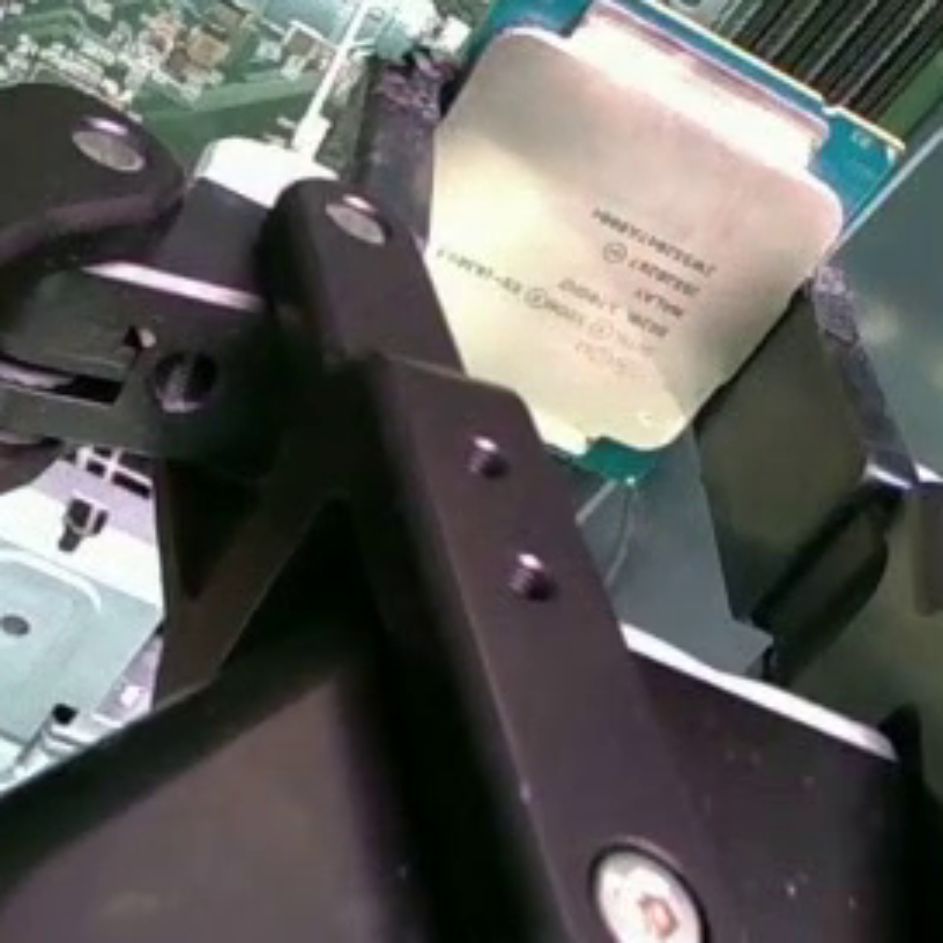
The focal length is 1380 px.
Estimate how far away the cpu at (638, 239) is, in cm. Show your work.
Real span ≈ 4.3 cm
Endpoints: (437, 122), (775, 319)
Span in pixels = √((775 − 437)² + (319 − 122)²) = 391 px
Depth = focal length × real span / span in pixels = 1380 × 4.3 / 391 = 15.2 cm
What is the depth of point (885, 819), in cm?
8.9
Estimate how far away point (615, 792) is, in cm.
6.7
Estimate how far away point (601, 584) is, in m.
0.082
